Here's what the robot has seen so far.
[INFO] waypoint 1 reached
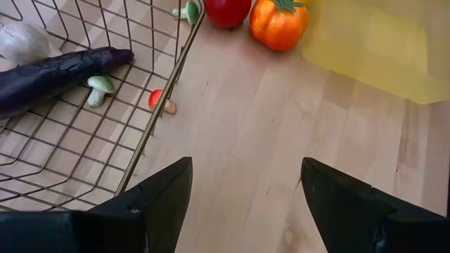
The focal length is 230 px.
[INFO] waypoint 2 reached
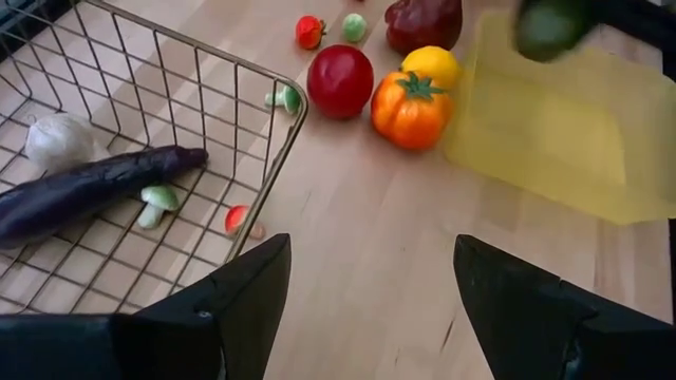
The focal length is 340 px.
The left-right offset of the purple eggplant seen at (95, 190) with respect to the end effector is 7.8in to the left.
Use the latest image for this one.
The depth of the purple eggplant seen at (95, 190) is 10.1in.
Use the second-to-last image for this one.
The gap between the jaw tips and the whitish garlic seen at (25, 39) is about 11.1in.
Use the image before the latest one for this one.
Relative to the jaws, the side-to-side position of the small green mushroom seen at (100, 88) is 6.2in to the left.
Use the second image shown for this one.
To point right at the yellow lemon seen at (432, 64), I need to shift 3.4in to the right and 2.4in up.
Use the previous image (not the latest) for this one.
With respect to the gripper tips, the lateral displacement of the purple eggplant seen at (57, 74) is 7.5in to the left.
